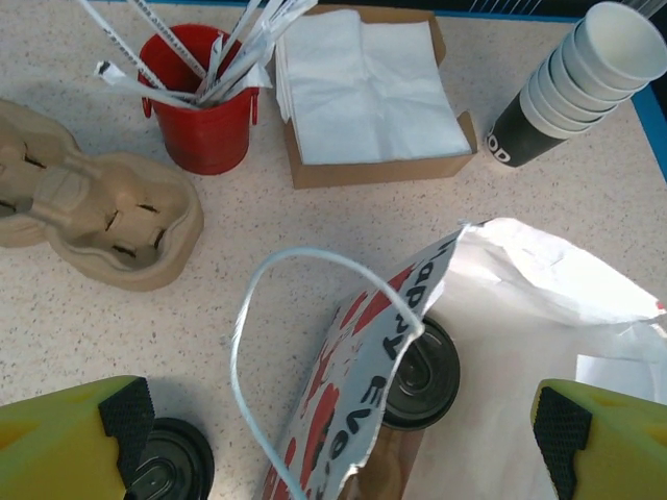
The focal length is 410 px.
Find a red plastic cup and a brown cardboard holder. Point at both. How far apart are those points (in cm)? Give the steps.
Red plastic cup: pixel (206, 141), depth ~ 38.2 cm
Brown cardboard holder: pixel (121, 216), depth ~ 36.7 cm
Gap across the image ~ 10.3 cm
Depth gap = 38.2 - 36.7 = 1.5 cm
Straight-line distance = sqrt(gap across the image**2 + depth gap**2) = sqrt(10.3**2 + 1.5**2) = 10.4 cm
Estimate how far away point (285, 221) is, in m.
0.448
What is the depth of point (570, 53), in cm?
37.8
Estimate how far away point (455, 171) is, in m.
0.494
